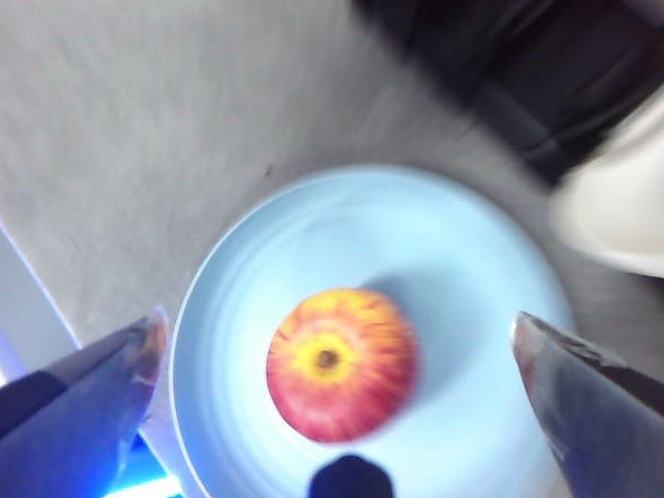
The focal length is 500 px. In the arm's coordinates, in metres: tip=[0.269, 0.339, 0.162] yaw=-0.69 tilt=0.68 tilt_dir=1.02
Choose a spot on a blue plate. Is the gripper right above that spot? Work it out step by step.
Blue plate: pixel (404, 233)
Going straight down, the gripper lands at: (361, 346)
Error right in the image ~ 0.020 m
Error up in the image ~ 0.065 m
Image right, in the arm's axes = (cos(yaw), sin(yaw)) = (cos(-0.69), sin(-0.69)) = (0.771, -0.637)
Image up, in the arm's axes = (-sin(yaw), cos(yaw)) = (0.637, 0.771)
Move = error right * image right + error up * image up = 0.020 * (0.771, -0.637) + 0.065 * (0.637, 0.771) = (0.057, 0.037) m
New position = tip + move = (0.269, 0.339) + (0.057, 0.037) = (0.326, 0.376) m
Length of the move = sqrt(0.057**2 + 0.037**2) = 0.068 m
Lined up (within 0.02 m)? 0.068 >= 0.02, so no
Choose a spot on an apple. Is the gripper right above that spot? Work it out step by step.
Apple: pixel (342, 359)
Going straight down, the gripper lands at: (361, 346)
Error right in the image ~ -0.008 m
Error up in the image ~ -0.005 m
Image right, in the arm's axes = (cos(yaw), sin(yaw)) = (cos(-0.69), sin(-0.69)) = (0.771, -0.637)
Image up, in the arm's axes = (-sin(yaw), cos(yaw)) = (0.637, 0.771)
Move = error right * image right + error up * image up = -0.008 * (0.771, -0.637) + (-0.005) * (0.637, 0.771) = (-0.009, 0.001) m
New position = tip + move = (0.269, 0.339) + (-0.009, 0.001) = (0.260, 0.340) m
Length of the move = sqrt((-0.009)**2 + 0.001**2) = 0.009 m
Lined up (within 0.02 m)? 0.009 < 0.02, so yes
